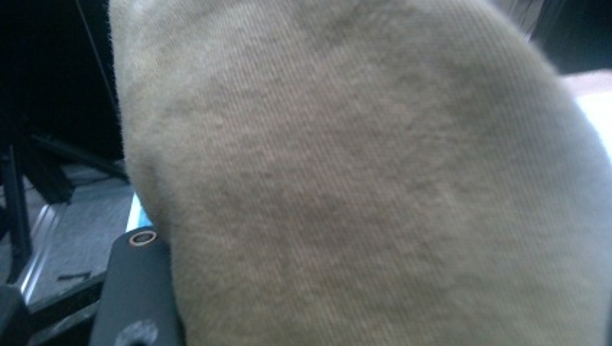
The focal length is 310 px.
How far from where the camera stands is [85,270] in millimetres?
1036

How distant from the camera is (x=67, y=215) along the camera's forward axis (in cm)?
121.1

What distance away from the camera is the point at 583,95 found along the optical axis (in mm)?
542

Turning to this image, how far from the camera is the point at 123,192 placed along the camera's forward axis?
4.308ft

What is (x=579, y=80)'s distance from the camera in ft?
1.940

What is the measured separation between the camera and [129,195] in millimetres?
1300

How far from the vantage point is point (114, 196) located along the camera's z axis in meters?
1.293

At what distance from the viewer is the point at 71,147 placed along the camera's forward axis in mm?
1203
